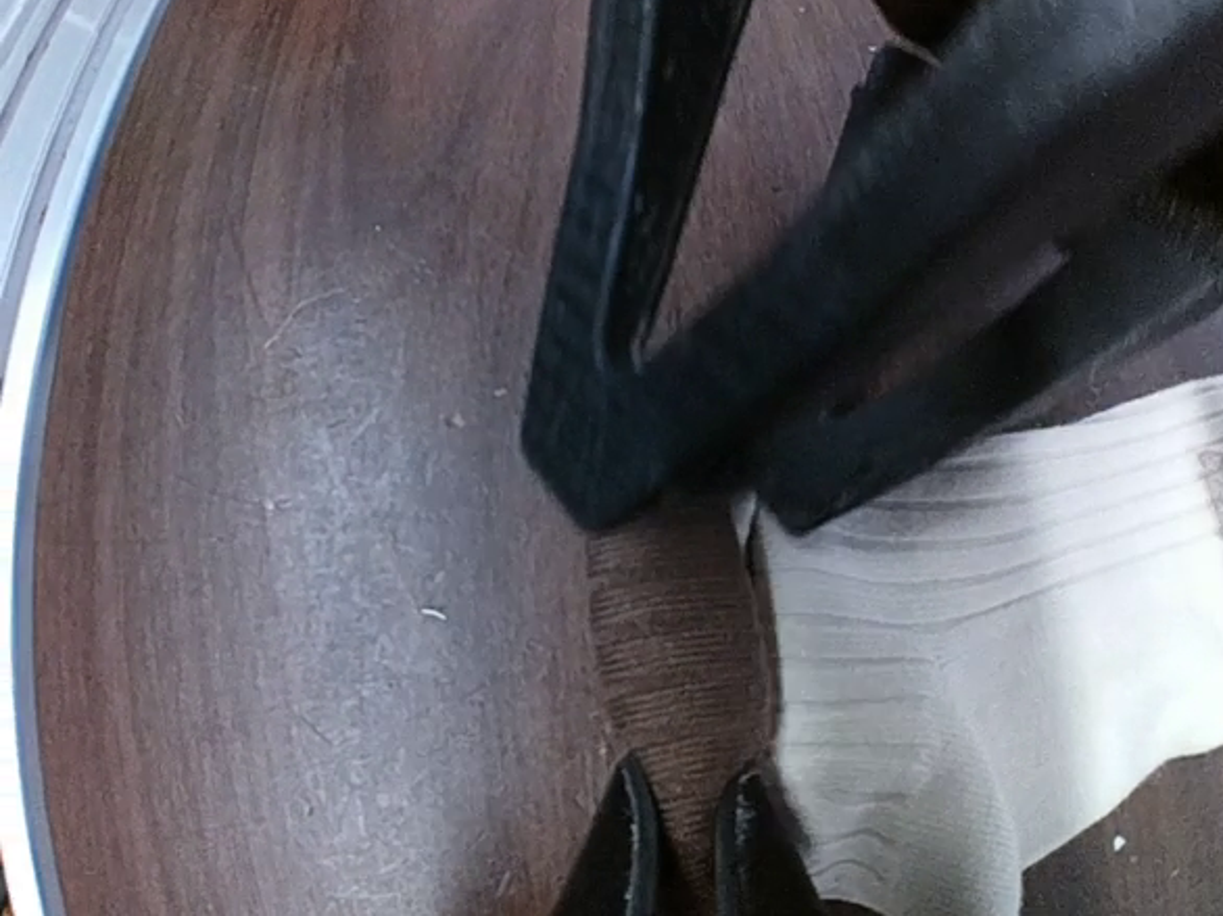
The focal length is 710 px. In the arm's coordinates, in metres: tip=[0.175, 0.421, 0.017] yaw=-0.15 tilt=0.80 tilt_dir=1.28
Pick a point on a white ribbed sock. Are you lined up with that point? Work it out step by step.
White ribbed sock: pixel (1088, 601)
Where the gripper would land if lowered vertically: (689, 789)
Gap right in the picture ≈ 0.077 m
Gap up in the picture ≈ 0.025 m
Picture right, in the arm's axes = (cos(yaw), sin(yaw)) = (cos(-0.15), sin(-0.15)) = (0.989, -0.149)
Picture up, in the arm's axes = (-sin(yaw), cos(yaw)) = (0.149, 0.989)
Move = gap right * picture right + gap up * picture up = 0.077 * (0.989, -0.149) + 0.025 * (0.149, 0.989) = (0.080, 0.013) m
New position = tip + move = (0.175, 0.421) + (0.080, 0.013) = (0.255, 0.434) m
Distance to move = sqrt(0.080^2 + 0.013^2) = 0.081 m
Lined up (within 0.02 m)? 0.081 >= 0.02, so no
